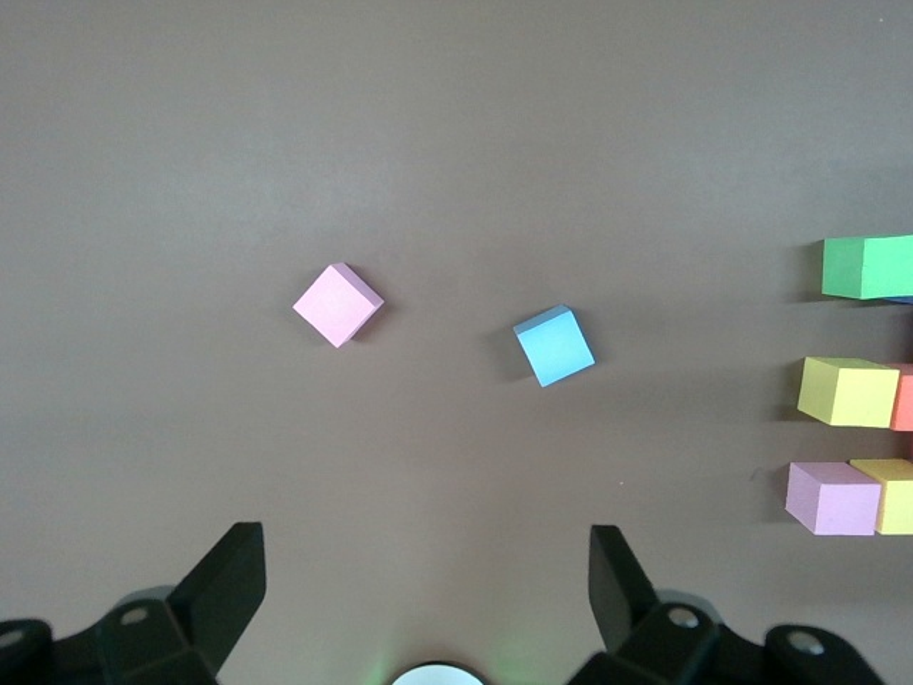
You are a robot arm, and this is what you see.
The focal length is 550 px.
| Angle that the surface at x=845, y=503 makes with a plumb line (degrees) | 88 |
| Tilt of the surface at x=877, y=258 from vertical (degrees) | 89 |
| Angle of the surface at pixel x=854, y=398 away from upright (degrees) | 89 |
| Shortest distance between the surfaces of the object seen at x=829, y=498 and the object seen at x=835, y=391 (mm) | 62 |
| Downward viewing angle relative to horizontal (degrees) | 80 |
